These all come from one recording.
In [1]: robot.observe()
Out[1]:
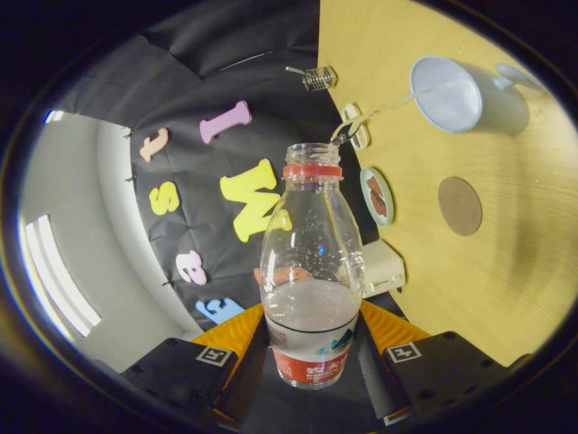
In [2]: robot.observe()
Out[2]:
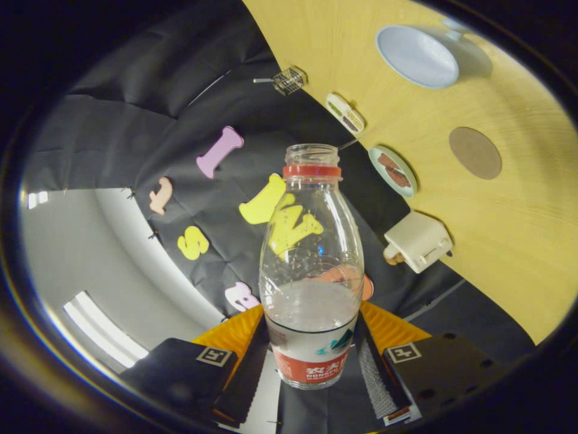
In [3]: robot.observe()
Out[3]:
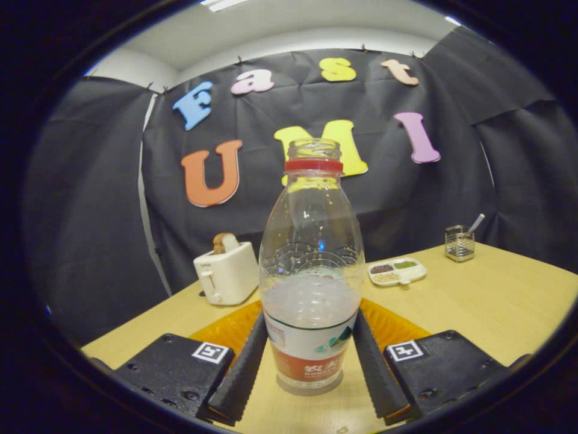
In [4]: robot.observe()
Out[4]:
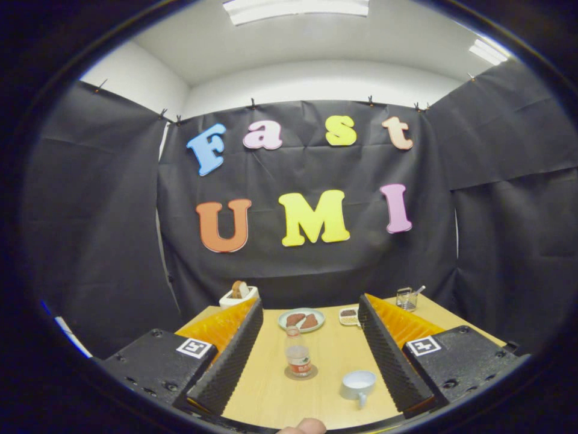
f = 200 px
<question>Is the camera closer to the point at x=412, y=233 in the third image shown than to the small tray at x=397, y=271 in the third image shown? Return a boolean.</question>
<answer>False</answer>
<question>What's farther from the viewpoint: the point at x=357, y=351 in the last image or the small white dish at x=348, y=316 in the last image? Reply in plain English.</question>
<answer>Of the point at x=357, y=351 in the last image and the small white dish at x=348, y=316 in the last image, the more remote from the camera is the small white dish at x=348, y=316 in the last image.</answer>
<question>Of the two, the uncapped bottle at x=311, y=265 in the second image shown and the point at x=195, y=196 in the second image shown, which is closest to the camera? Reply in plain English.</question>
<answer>Between the uncapped bottle at x=311, y=265 in the second image shown and the point at x=195, y=196 in the second image shown, the one that comes first in depth is the uncapped bottle at x=311, y=265 in the second image shown.</answer>
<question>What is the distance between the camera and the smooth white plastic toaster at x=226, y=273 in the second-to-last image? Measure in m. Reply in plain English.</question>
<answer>The range from the camera to the smooth white plastic toaster at x=226, y=273 in the second-to-last image is 0.467 meters.</answer>
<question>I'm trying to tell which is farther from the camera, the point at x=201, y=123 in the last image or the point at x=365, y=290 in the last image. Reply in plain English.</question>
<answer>As for the point at x=201, y=123 in the last image and the point at x=365, y=290 in the last image, the farther away is the point at x=201, y=123 in the last image.</answer>
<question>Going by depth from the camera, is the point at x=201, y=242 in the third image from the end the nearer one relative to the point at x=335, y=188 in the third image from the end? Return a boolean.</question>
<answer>False</answer>
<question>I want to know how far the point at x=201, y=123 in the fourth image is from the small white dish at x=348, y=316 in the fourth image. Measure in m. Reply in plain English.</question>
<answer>The point at x=201, y=123 in the fourth image and the small white dish at x=348, y=316 in the fourth image are 1.534 meters apart.</answer>
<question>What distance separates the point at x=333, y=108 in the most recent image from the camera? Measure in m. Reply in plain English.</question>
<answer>The point at x=333, y=108 in the most recent image appears at a camera distance of 1.073 meters.</answer>
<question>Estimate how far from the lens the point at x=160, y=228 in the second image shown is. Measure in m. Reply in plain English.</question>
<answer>Relative to the camera, the point at x=160, y=228 in the second image shown sits at a depth of 1.200 meters.</answer>
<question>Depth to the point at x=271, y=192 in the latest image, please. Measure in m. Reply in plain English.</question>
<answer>The range from the camera to the point at x=271, y=192 in the latest image is 1.023 meters.</answer>
